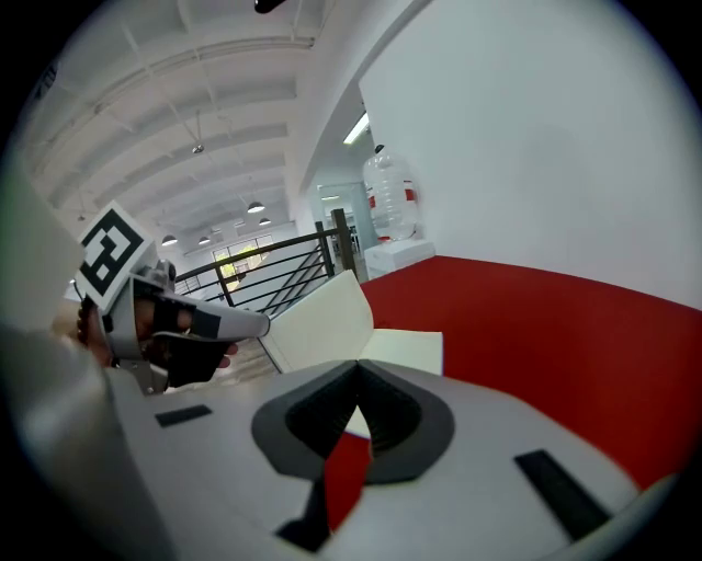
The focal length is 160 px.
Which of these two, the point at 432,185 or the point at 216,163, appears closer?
the point at 432,185

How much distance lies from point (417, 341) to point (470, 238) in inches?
23.51

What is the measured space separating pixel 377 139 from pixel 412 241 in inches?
30.25

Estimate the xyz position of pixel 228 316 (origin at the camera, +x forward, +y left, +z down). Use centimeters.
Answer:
(11.7, 10.5, 3.1)

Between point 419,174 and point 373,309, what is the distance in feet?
2.476

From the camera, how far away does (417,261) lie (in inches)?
31.16

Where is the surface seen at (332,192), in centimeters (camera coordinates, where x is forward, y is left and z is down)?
(479.1, 66.0, -270.2)

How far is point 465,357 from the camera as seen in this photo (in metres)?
0.225

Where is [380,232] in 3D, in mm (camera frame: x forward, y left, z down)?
(875, -141, -251)

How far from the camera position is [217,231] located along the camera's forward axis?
4.668 meters

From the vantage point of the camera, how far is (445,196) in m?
0.667

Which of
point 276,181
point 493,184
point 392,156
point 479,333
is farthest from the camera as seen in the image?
point 276,181

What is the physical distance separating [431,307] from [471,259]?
0.452 metres

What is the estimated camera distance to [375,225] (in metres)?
0.871

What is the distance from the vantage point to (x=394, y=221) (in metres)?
0.805

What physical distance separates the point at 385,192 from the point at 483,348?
76.4 cm

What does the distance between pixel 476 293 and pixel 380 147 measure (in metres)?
0.834

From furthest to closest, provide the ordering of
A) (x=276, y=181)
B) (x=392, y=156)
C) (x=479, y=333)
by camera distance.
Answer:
(x=276, y=181)
(x=392, y=156)
(x=479, y=333)

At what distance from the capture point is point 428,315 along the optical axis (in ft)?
1.204

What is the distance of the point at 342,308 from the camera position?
277 millimetres

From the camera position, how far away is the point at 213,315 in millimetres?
107

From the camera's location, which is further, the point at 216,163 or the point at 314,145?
the point at 216,163
